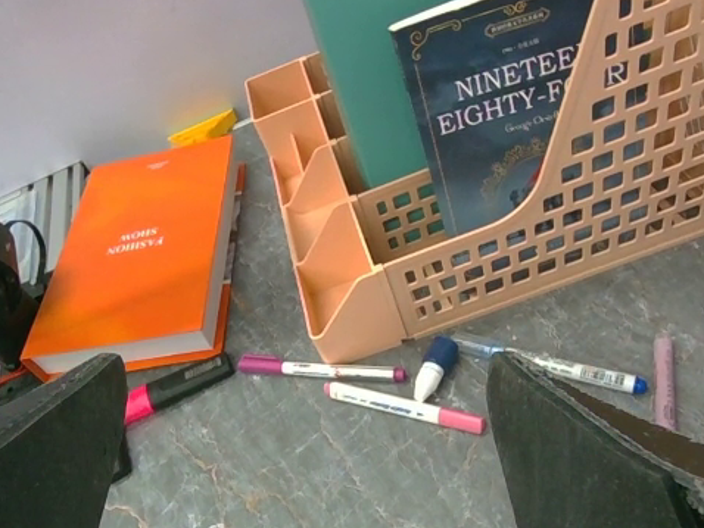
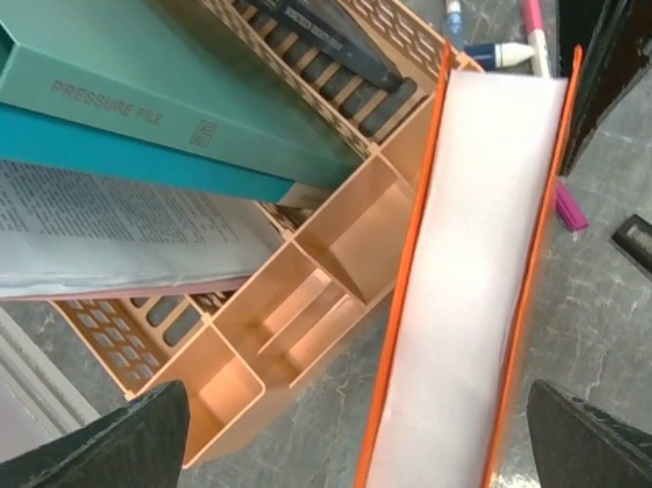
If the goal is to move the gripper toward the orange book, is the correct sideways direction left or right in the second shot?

Right

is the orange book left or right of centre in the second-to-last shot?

Left

